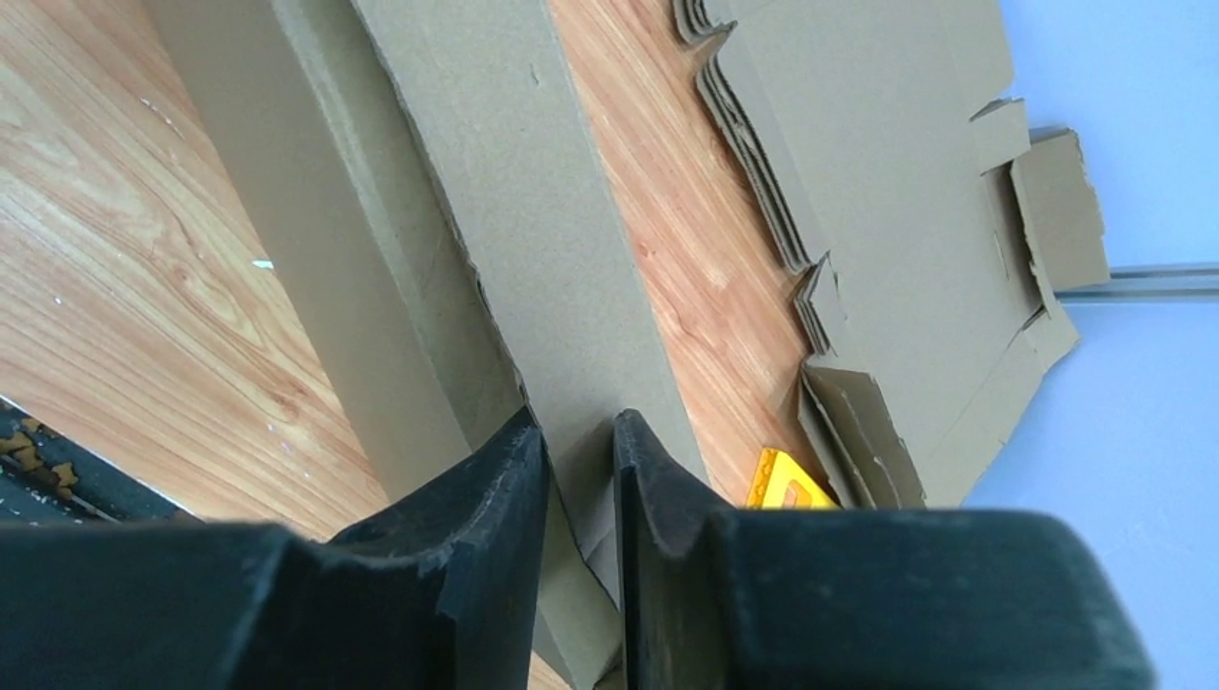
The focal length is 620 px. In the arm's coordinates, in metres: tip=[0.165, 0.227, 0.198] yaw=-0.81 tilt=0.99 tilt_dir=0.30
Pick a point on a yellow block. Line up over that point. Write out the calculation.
Yellow block: at (781, 477)
Spot straight below the gripper: (382, 370)
Offset right in the picture ≈ 0.278 m
Offset up in the picture ≈ -0.091 m
Picture right, in the arm's axes = (cos(yaw), sin(yaw)) = (cos(-0.81), sin(-0.81)) = (0.689, -0.724)
Picture up, in the arm's axes = (-sin(yaw), cos(yaw)) = (0.724, 0.689)
Move = offset right × picture right + offset up × picture up = 0.278 × (0.689, -0.724) + (-0.091) × (0.724, 0.689) = (0.126, -0.264) m
Goal = tip + move = (0.165, 0.227) + (0.126, -0.264) = (0.291, -0.037) m
Length of the move = √(0.126² + (-0.264)²) = 0.293 m
Already lined up (within 0.02 m)? 0.293 ≥ 0.02, so no
